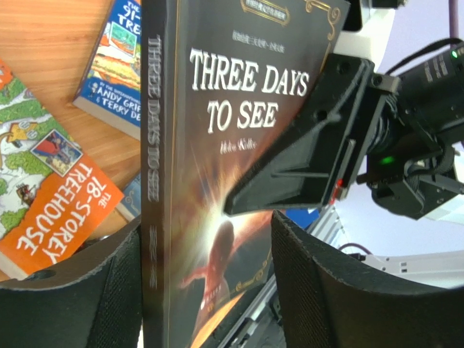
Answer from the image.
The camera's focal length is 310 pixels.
If paper is unrolled rightward across the image from beyond both, which of the dark book @ [235, 53] or the slate blue book @ [127, 207] vanishes under it second?
the dark book

After a left-right flip of the picture, where would the orange-green book @ [1, 174] sit relative to the slate blue book @ [127, 207]: left or right?
right

Which way, left or right in the image, would the dark book @ [235, 53] be shoved if the bright blue book @ [108, 90] were pushed straight into it?
right

Two claims: the orange-green book @ [1, 174] is to the left of the bright blue book @ [108, 90], or the orange-green book @ [1, 174] is to the right of the bright blue book @ [108, 90], from the camera's view. Which direction appears in the false claim: left or right?
right

Ranked by vertical place in the image, with rank 1 nearest the top edge, which of the bright blue book @ [108, 90] or the slate blue book @ [127, 207] has the higher-numbered rank?
the slate blue book

